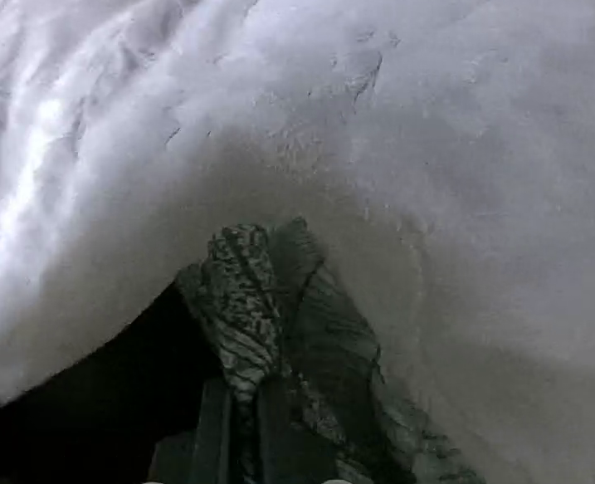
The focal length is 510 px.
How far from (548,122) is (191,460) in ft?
0.544

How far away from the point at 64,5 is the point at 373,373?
25.8cm

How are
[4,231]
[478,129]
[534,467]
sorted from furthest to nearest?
[4,231] > [478,129] > [534,467]

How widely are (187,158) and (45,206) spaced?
0.077 meters

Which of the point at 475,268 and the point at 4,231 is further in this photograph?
the point at 4,231

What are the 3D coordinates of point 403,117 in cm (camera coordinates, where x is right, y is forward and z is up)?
(4.1, 18.7, 4.7)

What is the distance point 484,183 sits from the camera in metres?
0.173

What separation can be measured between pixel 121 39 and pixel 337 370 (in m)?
0.191

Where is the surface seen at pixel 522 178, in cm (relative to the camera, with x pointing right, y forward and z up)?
(8.1, 17.0, 2.3)

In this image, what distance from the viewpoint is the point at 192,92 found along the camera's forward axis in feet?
0.701

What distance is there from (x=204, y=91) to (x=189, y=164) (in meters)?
0.035

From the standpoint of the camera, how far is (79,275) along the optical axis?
0.670 feet

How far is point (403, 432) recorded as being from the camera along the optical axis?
0.490ft

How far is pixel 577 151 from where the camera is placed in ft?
0.546

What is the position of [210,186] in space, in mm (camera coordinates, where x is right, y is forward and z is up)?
(-34, 199, 22)

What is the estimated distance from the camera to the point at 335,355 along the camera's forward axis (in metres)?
0.160

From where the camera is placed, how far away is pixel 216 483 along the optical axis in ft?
0.261

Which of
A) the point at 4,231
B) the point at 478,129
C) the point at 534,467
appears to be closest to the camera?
the point at 534,467

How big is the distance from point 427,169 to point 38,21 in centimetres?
23.8

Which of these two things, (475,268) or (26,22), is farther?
(26,22)

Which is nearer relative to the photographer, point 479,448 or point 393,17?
point 479,448

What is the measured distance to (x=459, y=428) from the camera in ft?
0.501

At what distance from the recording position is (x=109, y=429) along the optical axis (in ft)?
0.549
